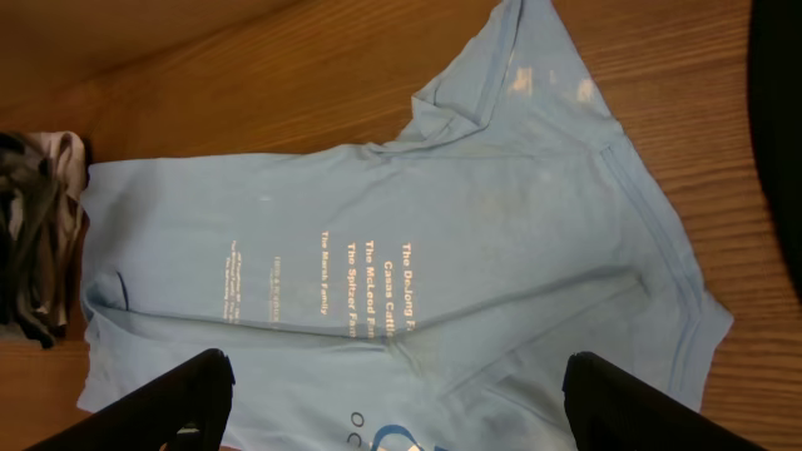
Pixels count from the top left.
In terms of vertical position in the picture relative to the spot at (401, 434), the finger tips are further up.
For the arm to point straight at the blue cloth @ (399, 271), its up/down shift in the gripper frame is 0.136 m down.
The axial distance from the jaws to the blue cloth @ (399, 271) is 0.270 m.
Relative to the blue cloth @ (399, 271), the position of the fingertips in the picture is lower.
